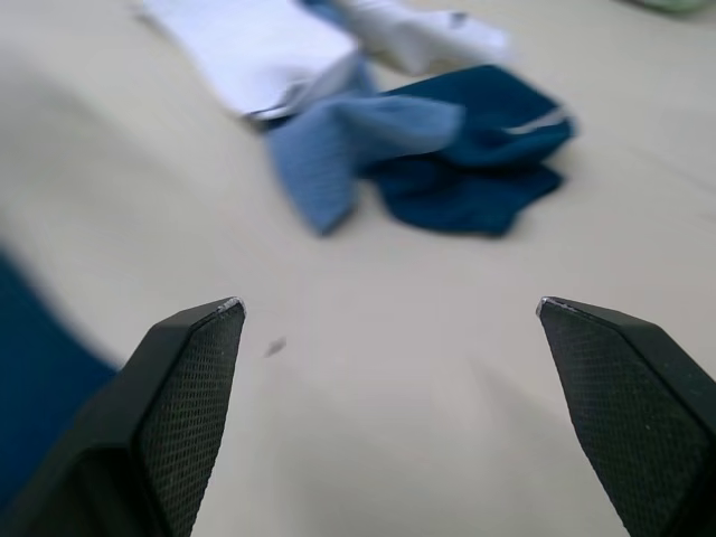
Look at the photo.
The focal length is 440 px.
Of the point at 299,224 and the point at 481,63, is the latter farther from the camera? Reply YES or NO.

YES

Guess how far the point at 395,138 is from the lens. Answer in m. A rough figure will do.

It's about 0.19 m away.

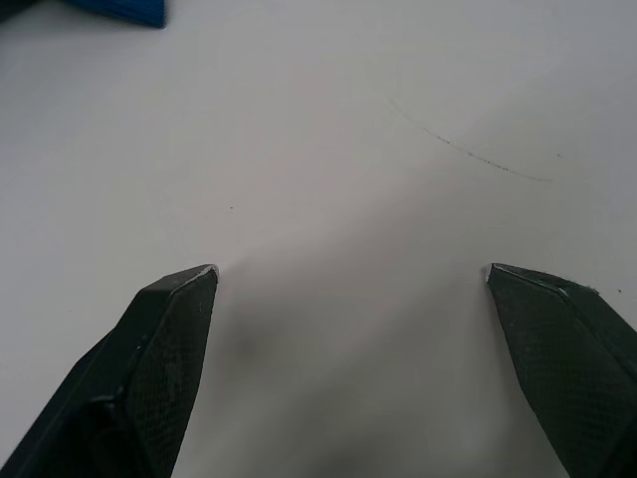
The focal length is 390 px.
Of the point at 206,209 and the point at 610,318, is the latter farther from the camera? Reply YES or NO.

NO

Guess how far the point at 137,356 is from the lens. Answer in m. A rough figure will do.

It's about 0.06 m away.

